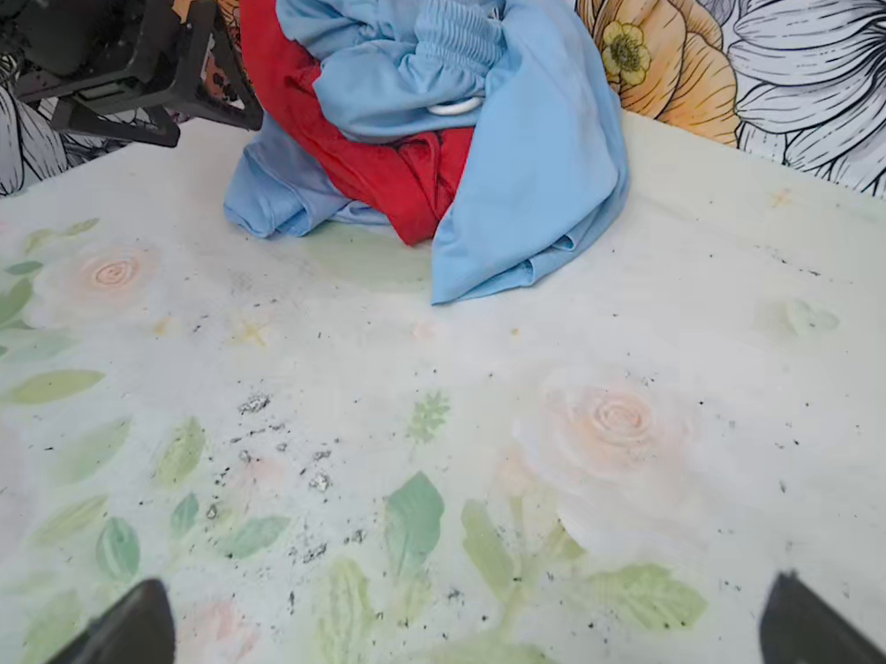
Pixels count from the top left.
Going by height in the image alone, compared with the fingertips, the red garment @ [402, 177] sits higher.
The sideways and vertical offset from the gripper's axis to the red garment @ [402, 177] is 1.7 inches left and 2.1 inches down.
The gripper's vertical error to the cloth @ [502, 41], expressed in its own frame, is 1.1 inches up.
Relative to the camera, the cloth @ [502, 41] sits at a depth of 18.4 inches.
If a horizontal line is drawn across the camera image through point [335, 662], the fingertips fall above it.
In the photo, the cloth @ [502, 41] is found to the right of the gripper.
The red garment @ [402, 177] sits 14.4 inches from the gripper's fingertips.
